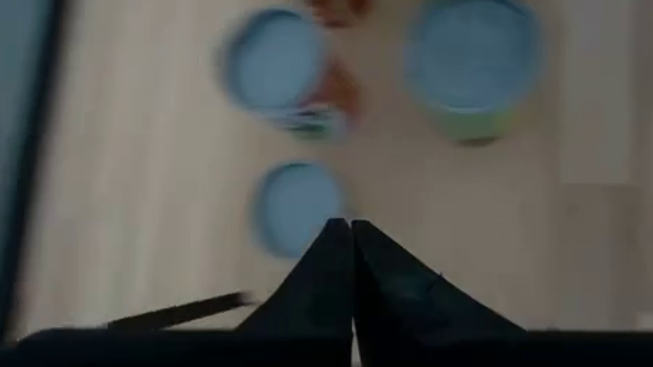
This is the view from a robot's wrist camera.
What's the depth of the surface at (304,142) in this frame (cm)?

Around 34cm.

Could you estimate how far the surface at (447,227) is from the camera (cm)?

It's roughly 29cm from the lens.

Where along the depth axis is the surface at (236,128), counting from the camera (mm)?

The surface at (236,128) sits about 398mm away.

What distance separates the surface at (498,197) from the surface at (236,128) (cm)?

Just about 22cm.

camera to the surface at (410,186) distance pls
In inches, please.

Approximately 12in.

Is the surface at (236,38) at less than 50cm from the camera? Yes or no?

Yes.

